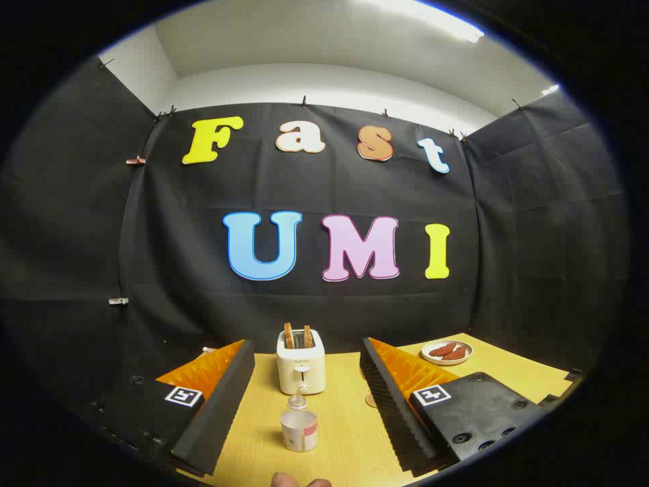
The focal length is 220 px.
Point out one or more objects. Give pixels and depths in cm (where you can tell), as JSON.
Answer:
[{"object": "small pale cup", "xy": [299, 430]}, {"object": "wooden table", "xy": [347, 439]}, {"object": "white toaster", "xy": [301, 364], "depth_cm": 46.1}, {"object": "coaster", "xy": [370, 400]}]

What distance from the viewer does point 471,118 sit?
1419 mm

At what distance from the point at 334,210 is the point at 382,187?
0.298 m

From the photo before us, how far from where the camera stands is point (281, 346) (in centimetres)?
51.7

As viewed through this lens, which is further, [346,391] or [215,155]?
[215,155]

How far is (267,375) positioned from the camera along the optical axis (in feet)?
1.834

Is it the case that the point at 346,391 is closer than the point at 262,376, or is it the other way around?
the point at 346,391

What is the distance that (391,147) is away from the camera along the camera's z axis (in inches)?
43.92

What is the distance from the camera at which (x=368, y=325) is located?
2.938 ft

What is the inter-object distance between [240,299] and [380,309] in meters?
0.599

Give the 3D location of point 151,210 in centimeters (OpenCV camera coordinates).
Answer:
(-74.9, -17.6, 74.5)

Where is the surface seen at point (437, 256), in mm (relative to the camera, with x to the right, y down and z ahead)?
(594, 73, 1055)

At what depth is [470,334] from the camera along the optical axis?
3.536 ft

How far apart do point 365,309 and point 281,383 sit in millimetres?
536

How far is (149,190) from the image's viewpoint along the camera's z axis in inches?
29.62

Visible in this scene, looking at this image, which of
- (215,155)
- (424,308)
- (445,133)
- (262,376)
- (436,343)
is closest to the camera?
(262,376)

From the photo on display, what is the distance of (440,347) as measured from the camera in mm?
706

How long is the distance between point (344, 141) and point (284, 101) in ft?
1.640
